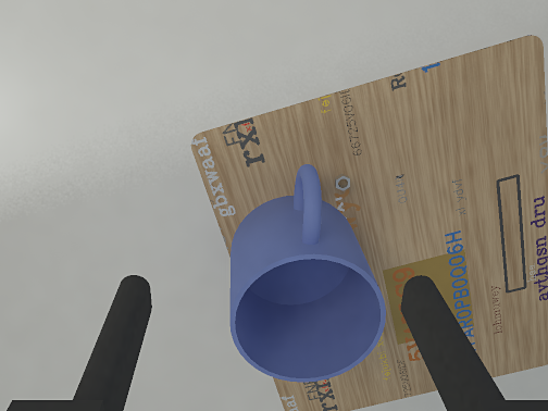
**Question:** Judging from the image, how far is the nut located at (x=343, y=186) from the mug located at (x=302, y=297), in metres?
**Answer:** 0.092 metres

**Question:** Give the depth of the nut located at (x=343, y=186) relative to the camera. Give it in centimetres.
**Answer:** 35.8 centimetres

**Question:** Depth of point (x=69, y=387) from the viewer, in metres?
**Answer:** 0.418 metres

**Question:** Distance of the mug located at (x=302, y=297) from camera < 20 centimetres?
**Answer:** no

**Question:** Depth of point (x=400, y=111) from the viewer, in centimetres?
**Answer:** 34.2 centimetres

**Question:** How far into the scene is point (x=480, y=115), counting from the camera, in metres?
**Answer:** 0.348 metres

